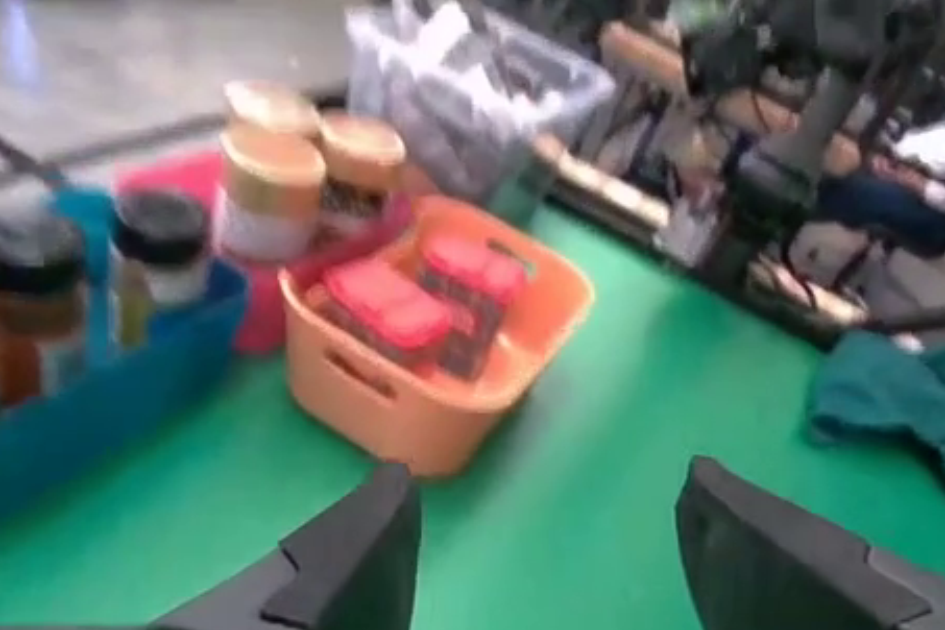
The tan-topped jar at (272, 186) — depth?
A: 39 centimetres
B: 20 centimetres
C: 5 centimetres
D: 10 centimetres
A: 39 centimetres
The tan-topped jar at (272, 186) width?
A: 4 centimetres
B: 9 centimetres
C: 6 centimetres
C: 6 centimetres
